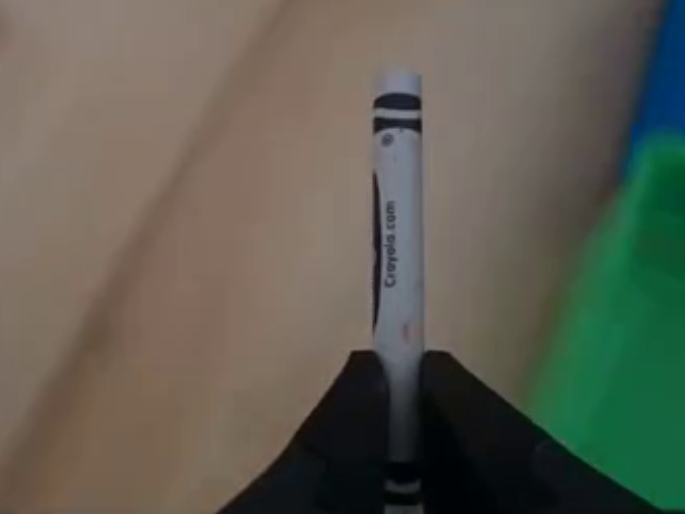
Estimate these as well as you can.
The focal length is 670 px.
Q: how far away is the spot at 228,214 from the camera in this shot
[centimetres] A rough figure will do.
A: About 21 centimetres
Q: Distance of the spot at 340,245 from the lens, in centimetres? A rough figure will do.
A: About 21 centimetres
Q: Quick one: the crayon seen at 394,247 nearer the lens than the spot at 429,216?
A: Yes
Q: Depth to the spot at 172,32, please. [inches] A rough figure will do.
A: About 9 inches
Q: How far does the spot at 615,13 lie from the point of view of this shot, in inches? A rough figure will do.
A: About 9 inches
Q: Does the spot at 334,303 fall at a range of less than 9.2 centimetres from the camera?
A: No
